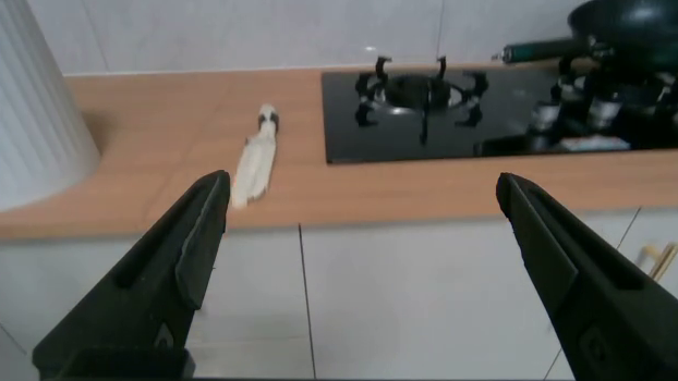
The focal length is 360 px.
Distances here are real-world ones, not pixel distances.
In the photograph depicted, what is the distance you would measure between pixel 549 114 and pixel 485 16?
41.6cm

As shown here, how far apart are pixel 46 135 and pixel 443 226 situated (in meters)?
0.444

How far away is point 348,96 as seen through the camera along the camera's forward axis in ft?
2.112

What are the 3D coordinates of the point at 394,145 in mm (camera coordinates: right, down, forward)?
(76, -61, 488)

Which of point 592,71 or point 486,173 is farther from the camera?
point 592,71

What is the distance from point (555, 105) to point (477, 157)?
0.521 feet

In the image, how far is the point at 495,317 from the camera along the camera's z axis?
52.9 cm

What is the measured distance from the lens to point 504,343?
579 mm

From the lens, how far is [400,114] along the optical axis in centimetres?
56.8

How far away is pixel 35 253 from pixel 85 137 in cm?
14.7

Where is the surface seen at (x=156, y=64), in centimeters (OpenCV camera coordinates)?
(-41.9, -28.9, 81.8)

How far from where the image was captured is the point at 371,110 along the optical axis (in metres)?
0.587

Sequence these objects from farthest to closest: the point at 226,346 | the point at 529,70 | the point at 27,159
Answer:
the point at 529,70 → the point at 226,346 → the point at 27,159

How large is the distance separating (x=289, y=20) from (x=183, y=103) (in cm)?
30.9

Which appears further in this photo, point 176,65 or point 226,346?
point 176,65

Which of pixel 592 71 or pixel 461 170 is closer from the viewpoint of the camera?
pixel 461 170

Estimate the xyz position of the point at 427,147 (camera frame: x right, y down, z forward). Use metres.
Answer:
(0.120, -0.058, 0.481)

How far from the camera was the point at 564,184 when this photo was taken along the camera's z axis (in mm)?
417

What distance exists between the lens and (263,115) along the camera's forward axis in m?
0.537

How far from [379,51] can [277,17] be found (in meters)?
0.242

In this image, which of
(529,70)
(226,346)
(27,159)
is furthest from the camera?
(529,70)

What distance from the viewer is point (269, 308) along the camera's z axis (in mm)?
460

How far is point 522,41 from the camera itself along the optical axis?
0.841 metres
